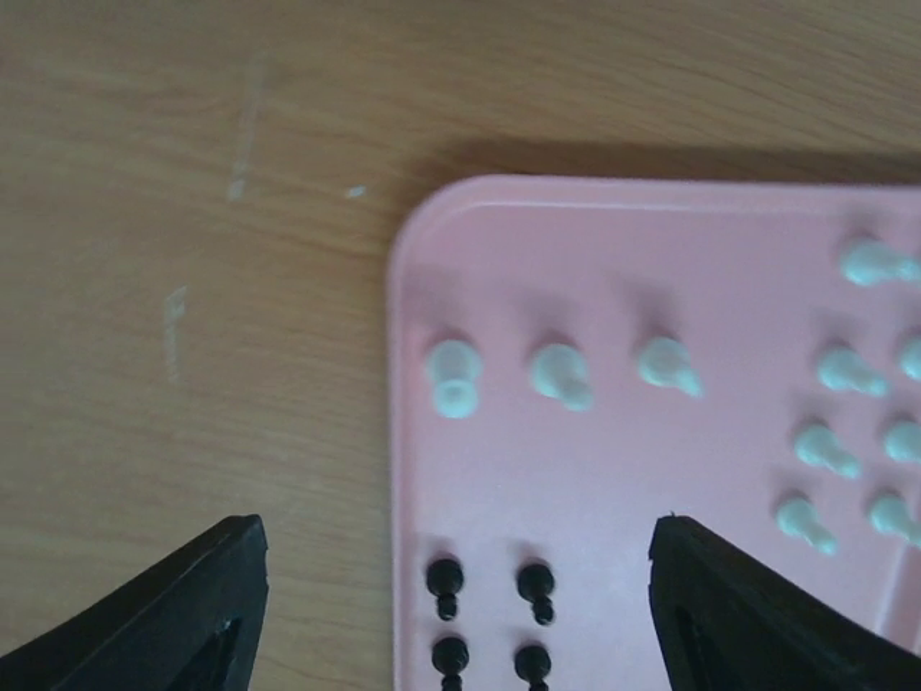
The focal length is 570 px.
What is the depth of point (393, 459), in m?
0.20
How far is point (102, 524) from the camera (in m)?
0.22
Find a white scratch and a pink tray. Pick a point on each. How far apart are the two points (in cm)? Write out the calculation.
White scratch: pixel (256, 65), depth: about 17.9 cm
Pink tray: pixel (510, 265), depth: about 19.6 cm
Offset in the image plane: about 10.3 cm
Depth offset = 19.6 - 17.9 = 1.7 cm
Distance = sqrt(offset in the image plane^2 + depth offset^2) = sqrt(10.3^2 + 1.7^2) = 10.4 cm
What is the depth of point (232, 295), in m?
0.20
